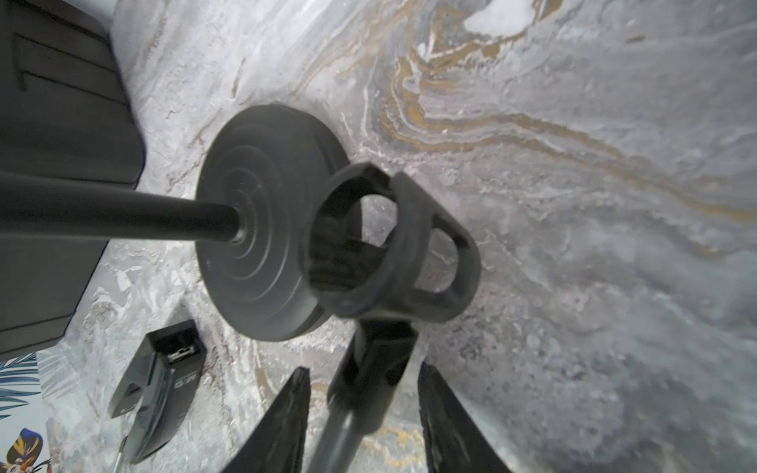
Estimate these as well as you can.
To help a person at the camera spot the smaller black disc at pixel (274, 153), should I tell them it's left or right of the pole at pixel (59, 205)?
right
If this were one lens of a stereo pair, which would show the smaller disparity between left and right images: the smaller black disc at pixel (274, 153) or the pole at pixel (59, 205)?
the smaller black disc
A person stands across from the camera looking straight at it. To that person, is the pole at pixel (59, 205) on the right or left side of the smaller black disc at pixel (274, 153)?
right
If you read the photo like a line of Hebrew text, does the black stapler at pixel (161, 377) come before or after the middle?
after
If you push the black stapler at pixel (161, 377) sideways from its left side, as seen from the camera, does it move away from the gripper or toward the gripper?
toward the gripper
